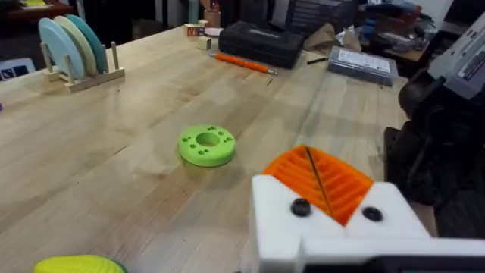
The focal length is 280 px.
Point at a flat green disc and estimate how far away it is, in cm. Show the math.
Pixel: (206, 145)
Endpoints: (177, 145), (235, 145)
Size in pixels = 235 − 177 = 58 px
True size ≈ 8.7 cm
Distance from the camera = focal length × true size / size in pixels = 280 × 8.7 / 58 = 42.0 cm
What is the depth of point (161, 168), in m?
0.395
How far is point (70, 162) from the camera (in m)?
0.380
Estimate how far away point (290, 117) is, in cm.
56.2
